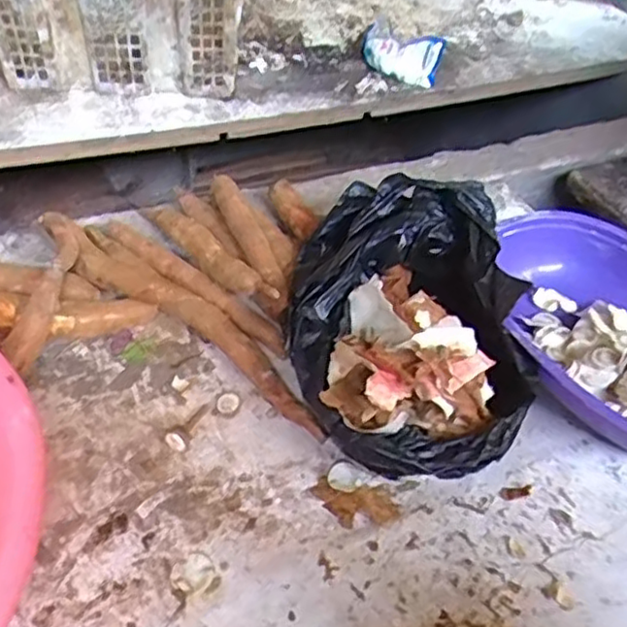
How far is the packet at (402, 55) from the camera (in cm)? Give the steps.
Edges: (362, 42), (439, 64)
True span ≈ 11.8 cm
Apparent span = √((439 − 362)² + (64 − 42)²) = 80 px
Focal length ≈ 690 px
Depth = focal length × true span / apparent span = 690 × 11.8 / 80 = 101.8 cm
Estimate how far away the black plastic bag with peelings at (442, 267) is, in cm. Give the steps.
Edges: (401, 172), (401, 477)
True span ≈ 27.6 cm
Apparent span = 477 − 172 = 305 px
Depth = focal length × true span / apparent span = 690 × 27.6 / 305 = 62.4 cm
